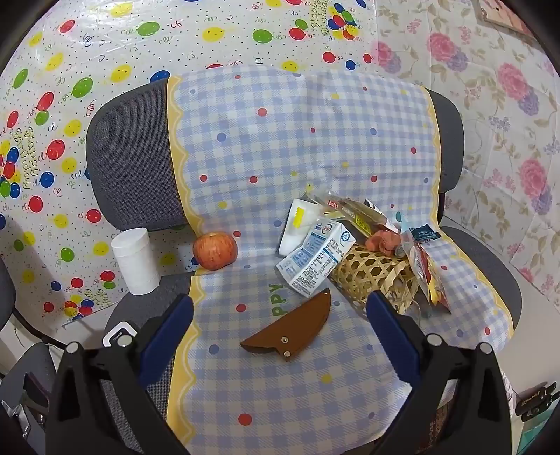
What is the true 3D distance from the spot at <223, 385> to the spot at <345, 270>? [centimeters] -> 22.0 cm
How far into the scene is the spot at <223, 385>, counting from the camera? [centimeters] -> 21.0 cm
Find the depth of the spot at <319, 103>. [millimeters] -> 333 mm
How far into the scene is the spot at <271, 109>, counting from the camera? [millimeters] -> 311 mm
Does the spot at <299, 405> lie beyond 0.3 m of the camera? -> no
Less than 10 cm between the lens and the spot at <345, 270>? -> no
